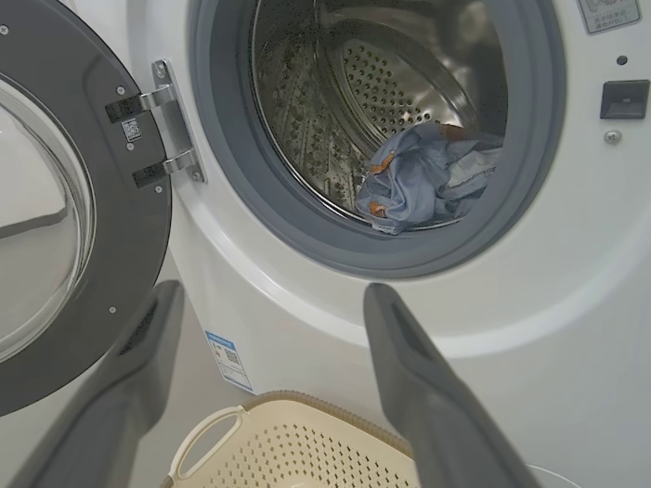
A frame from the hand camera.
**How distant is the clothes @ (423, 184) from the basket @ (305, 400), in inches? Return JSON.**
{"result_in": 10.6}

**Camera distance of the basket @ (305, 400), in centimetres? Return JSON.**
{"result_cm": 52.0}

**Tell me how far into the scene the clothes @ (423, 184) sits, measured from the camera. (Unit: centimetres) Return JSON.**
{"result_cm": 47.1}

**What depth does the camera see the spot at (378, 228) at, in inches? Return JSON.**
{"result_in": 19.3}

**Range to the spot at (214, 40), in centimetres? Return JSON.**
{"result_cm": 39.6}

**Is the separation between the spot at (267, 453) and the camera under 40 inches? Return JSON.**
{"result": true}

